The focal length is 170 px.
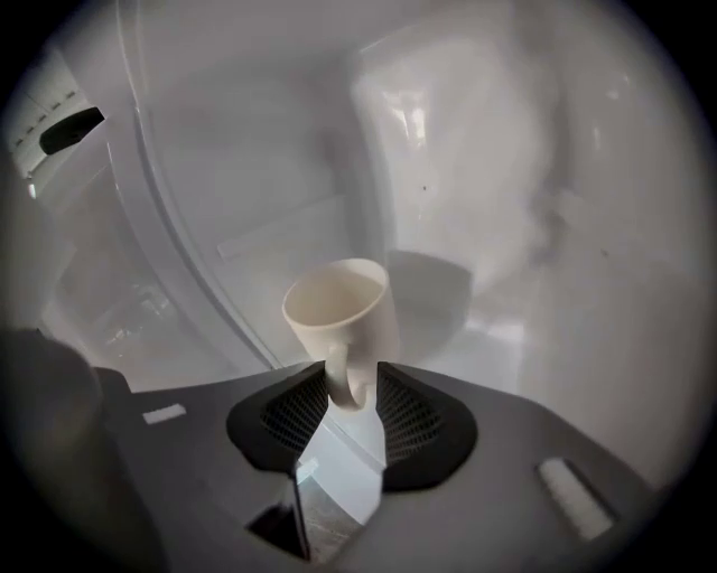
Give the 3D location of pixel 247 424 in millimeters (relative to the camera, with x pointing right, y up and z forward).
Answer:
(-36, -48, 40)

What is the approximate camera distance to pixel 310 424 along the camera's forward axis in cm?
7.3

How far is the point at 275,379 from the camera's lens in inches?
2.71

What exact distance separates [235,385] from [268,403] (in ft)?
0.07

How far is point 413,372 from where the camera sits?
8.0 centimetres

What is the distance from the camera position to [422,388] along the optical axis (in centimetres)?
6.5

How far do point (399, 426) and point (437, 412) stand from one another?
3.3cm

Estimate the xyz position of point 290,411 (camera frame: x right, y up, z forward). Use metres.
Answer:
(-0.028, -0.056, 0.060)

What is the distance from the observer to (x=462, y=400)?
0.06m

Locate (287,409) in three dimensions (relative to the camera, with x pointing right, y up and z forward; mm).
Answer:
(-29, -53, 58)

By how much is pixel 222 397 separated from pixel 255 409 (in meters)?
0.02

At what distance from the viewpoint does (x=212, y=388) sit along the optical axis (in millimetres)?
54

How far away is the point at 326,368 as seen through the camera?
0.304 ft

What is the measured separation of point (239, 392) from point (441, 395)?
0.09 m

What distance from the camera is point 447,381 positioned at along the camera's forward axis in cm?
6.8

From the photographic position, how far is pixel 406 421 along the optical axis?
0.217 ft
